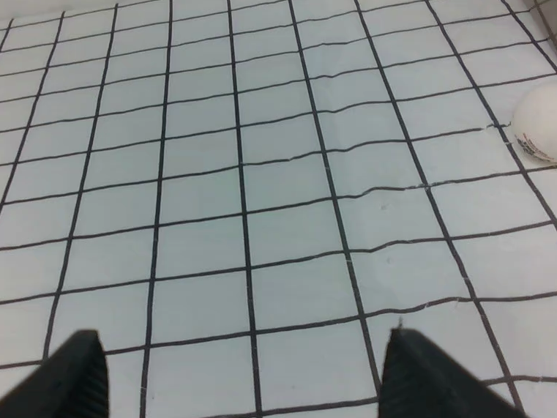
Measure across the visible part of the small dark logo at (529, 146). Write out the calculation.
Physical size ≈ 1.8 cm
Opposite edges: (518, 136), (545, 160)
Size in pixels = sqrt((545 - 518)^2 + (160 - 136)^2) = 36 px
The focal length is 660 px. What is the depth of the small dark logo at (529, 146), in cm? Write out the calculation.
Distance from the camera = focal length * physical size / size in pixels = 660 * 1.8 / 36 = 33.0 cm
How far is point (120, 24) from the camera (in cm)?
53.9
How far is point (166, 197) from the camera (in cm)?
37.2
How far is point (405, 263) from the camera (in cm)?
30.8
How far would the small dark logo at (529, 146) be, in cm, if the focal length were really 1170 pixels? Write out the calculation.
Distance from the camera = focal length * physical size / size in pixels = 1170 * 1.8 / 36 = 58.5 cm
